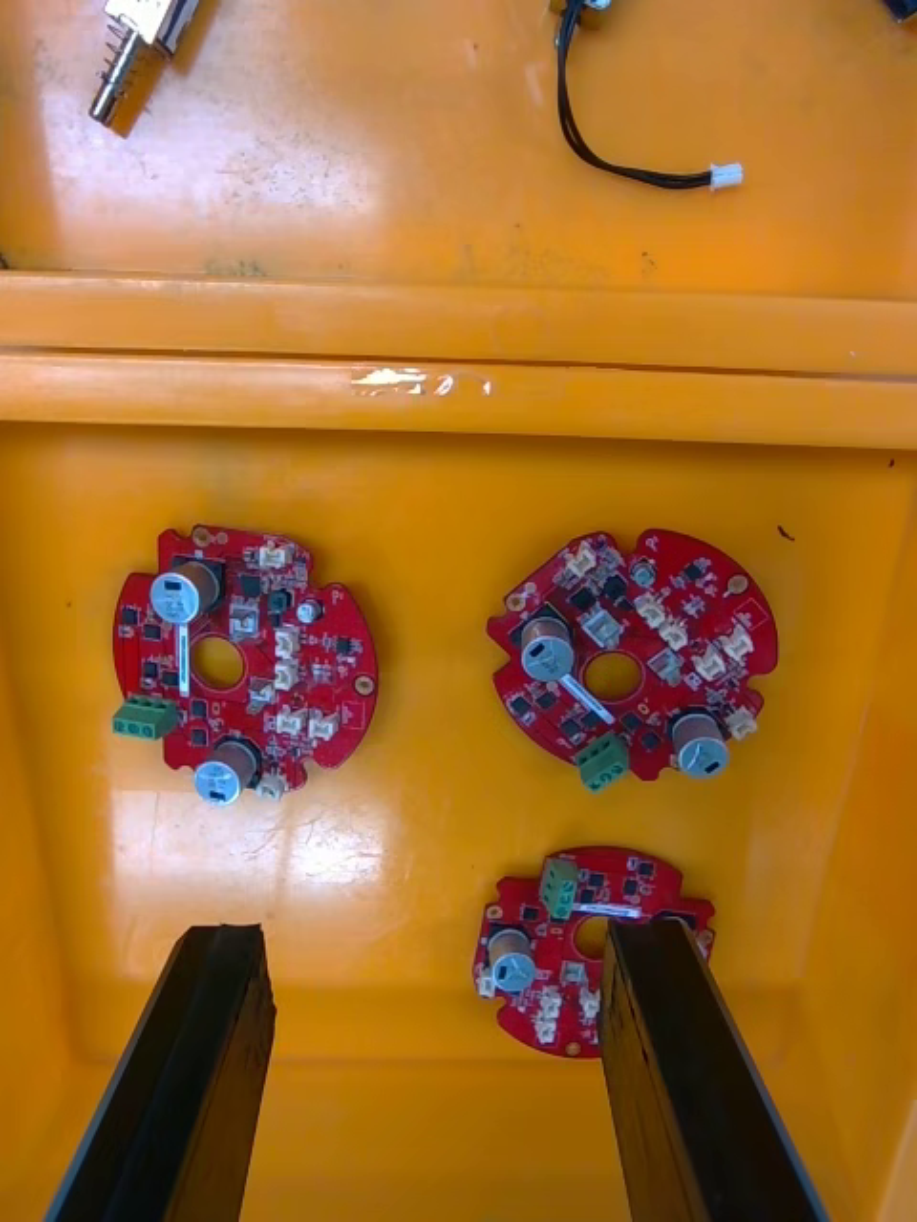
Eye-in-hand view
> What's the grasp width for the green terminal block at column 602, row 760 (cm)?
1.9 cm.
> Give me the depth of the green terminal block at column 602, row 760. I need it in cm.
25.4 cm.
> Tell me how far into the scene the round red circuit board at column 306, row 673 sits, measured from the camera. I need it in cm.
24.4 cm.
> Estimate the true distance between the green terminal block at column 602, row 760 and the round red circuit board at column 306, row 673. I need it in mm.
104 mm.
